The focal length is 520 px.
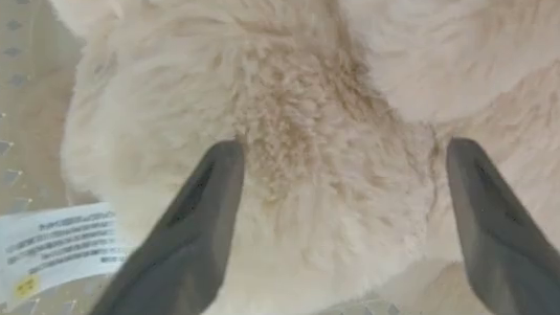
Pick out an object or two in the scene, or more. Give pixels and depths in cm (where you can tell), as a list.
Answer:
- plush toy (276, 73): 13.6 cm
- white label (53, 249)

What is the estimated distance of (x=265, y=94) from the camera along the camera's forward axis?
136mm

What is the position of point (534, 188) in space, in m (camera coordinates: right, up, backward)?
(0.072, -0.009, -0.140)

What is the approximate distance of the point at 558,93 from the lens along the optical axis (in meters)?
0.132

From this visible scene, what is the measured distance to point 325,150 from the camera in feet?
0.447

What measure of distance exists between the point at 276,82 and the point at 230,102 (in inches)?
0.51

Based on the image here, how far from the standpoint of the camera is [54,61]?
0.211m

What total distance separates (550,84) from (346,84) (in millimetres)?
56

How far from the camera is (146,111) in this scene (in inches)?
5.52

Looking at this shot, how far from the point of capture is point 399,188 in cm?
13.8

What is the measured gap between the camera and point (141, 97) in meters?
0.141

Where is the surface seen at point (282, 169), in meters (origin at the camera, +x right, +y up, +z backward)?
(0.000, -0.003, -0.135)

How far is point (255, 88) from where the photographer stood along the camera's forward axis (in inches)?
5.35
